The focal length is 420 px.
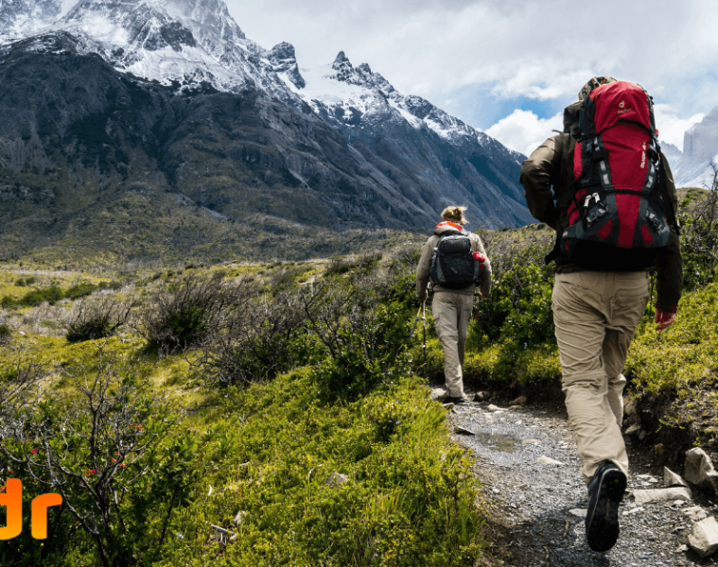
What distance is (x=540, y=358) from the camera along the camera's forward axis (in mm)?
5398

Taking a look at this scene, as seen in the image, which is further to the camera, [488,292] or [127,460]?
[488,292]

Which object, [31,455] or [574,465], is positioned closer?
[31,455]

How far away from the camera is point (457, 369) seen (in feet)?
17.1

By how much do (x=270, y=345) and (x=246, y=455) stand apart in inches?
133

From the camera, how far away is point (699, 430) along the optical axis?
3.04m

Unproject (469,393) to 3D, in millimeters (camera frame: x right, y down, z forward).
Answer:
(1497, 1490, 5703)

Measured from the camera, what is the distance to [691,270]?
256 inches

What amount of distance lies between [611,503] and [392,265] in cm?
1166

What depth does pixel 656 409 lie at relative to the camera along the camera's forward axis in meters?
3.60

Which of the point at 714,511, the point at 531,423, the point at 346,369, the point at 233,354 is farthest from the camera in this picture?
the point at 233,354

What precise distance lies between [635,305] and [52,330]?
17450mm

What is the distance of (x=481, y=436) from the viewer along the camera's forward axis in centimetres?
421

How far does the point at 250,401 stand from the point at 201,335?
14.0 ft

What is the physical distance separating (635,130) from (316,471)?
10.8 feet

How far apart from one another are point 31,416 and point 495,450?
3655 mm

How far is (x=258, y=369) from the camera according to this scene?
723 centimetres

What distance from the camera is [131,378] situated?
4.94 metres

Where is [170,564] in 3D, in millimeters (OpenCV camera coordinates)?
(-1144, 1710, 2562)

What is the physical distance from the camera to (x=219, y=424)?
412 cm

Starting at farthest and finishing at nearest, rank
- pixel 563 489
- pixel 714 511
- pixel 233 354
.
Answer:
pixel 233 354 → pixel 563 489 → pixel 714 511

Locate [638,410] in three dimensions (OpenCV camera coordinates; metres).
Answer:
(2.51, 1.15, 3.80)

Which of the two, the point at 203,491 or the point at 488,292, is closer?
the point at 203,491
